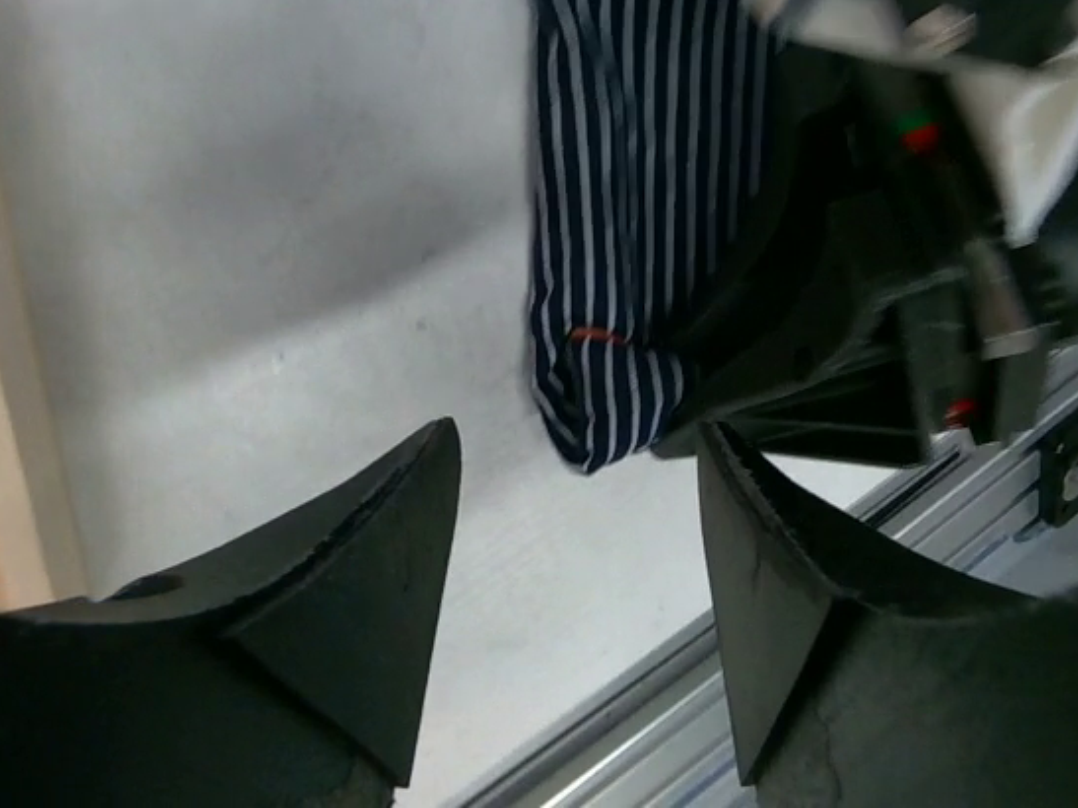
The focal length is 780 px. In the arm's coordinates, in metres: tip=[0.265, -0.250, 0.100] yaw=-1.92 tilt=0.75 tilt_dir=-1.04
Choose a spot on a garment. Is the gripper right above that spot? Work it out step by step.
Garment: at (653, 60)
Going straight down, the gripper lands at: (443, 320)
Error right in the image ≈ 0.062 m
Error up in the image ≈ 0.068 m
Image right, in the arm's axes = (cos(yaw), sin(yaw)) = (cos(-1.92), sin(-1.92)) = (-0.342, -0.940)
Image up, in the arm's axes = (-sin(yaw), cos(yaw)) = (0.940, -0.342)
Move = error right * image right + error up * image up = 0.062 * (-0.342, -0.940) + 0.068 * (0.940, -0.342) = (0.043, -0.082) m
Goal = tip + move = (0.265, -0.250) + (0.043, -0.082) = (0.308, -0.332) m
Distance to move = sqrt(0.043^2 + (-0.082)^2) = 0.093 m
Lined up (within 0.02 m)? 0.093 >= 0.02, so no
